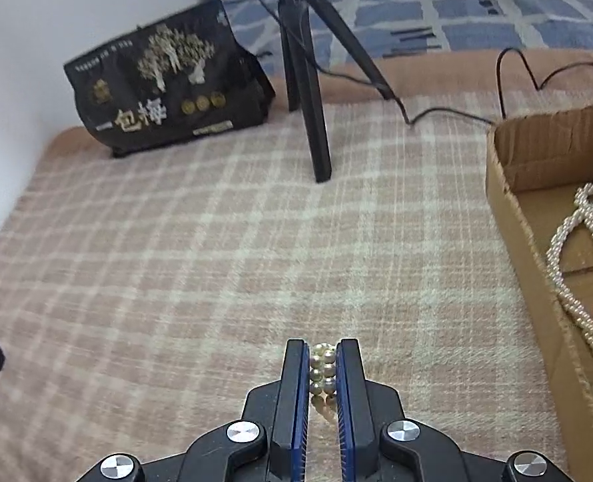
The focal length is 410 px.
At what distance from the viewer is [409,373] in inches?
8.53

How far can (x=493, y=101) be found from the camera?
13.93 inches

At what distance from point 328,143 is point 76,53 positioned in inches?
22.54

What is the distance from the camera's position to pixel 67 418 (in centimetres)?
26.1

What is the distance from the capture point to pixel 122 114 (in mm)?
453

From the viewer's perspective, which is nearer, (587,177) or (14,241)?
(587,177)

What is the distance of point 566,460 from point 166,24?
48.9cm

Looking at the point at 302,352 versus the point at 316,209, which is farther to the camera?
the point at 316,209

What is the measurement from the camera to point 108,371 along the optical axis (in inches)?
11.05

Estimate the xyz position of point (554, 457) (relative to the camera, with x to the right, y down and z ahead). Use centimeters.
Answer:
(12.9, 11.0, 15.7)

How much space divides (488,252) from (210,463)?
238 millimetres

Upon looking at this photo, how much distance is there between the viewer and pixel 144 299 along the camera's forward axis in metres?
0.319

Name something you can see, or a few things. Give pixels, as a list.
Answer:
- multi-strand pearl bracelet (322, 370)
- cardboard box (530, 229)
- long pearl necklace (576, 269)

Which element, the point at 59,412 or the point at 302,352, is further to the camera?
the point at 59,412

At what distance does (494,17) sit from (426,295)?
1.768 feet

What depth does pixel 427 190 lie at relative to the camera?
0.306m

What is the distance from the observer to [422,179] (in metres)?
0.316

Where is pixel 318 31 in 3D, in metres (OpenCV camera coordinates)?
(0.033, -0.355, 0.634)
